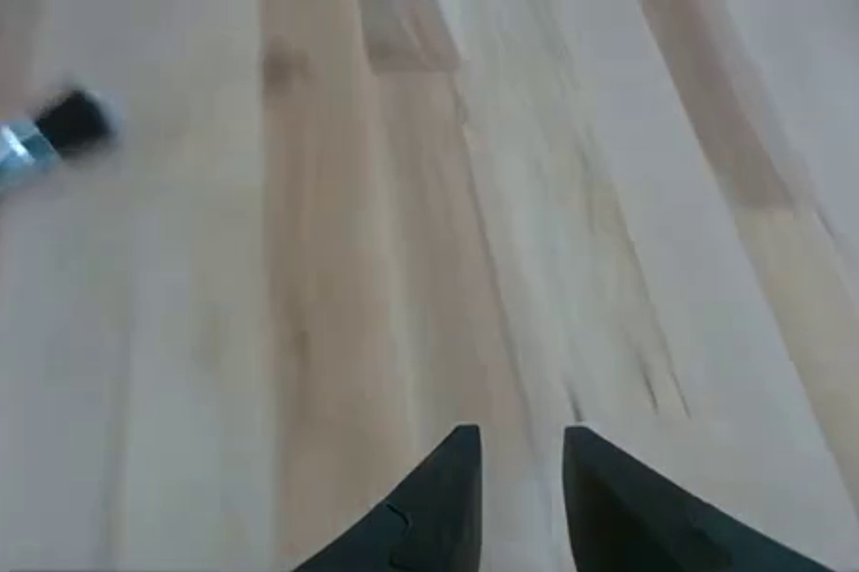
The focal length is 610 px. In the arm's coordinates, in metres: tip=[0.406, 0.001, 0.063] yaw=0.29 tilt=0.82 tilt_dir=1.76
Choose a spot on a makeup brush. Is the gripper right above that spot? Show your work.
Makeup brush: pixel (19, 147)
Spot straight below the gripper: (470, 520)
Offset right in the image ≈ -0.160 m
Offset up in the image ≈ 0.124 m
Image right, in the arm's axes = (cos(yaw), sin(yaw)) = (cos(0.29), sin(0.29)) = (0.958, 0.286)
Image up, in the arm's axes = (-sin(yaw), cos(yaw)) = (-0.286, 0.958)
Move = offset right × image right + offset up × image up = -0.160 × (0.958, 0.286) + 0.124 × (-0.286, 0.958) = (-0.189, 0.073) m
Goal = tip + move = (0.406, 0.001) + (-0.189, 0.073) = (0.217, 0.074) m
Length of the move = √((-0.189)² + 0.073²) = 0.203 m
Lined up (within 0.02 m)? 0.203 ≥ 0.02, so no
